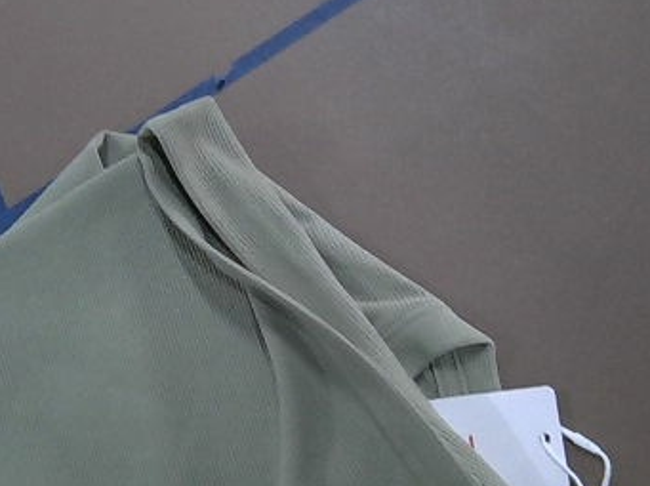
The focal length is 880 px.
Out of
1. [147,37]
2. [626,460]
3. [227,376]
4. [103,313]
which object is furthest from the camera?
[147,37]

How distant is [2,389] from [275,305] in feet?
0.439

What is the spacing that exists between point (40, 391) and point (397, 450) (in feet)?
0.541

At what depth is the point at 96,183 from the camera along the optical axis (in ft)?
1.374

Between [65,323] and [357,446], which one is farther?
[65,323]

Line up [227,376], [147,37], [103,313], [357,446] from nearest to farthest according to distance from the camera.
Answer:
[357,446] < [227,376] < [103,313] < [147,37]

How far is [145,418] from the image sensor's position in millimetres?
373

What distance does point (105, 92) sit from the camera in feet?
1.455

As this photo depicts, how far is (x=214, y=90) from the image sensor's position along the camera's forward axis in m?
0.428

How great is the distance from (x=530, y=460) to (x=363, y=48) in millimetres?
202

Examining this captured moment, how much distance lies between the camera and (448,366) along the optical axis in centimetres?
34.9

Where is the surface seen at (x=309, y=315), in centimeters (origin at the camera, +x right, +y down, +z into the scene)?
(-0.7, 3.1, 37.2)

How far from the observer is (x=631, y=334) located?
1.119 ft

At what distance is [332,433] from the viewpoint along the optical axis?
351 mm

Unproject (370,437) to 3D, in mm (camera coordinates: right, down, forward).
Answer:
(18, 78, 347)

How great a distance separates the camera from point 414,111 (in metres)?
0.400

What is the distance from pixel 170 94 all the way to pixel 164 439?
0.168 meters

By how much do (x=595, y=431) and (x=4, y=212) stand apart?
11.51 inches

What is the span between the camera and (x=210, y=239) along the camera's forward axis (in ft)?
1.300

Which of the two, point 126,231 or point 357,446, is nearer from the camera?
point 357,446

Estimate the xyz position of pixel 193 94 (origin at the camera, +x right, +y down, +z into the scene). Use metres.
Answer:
(-0.063, -0.071, 0.429)

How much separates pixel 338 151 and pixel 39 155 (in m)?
0.153

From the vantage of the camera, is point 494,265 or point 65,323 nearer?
point 494,265
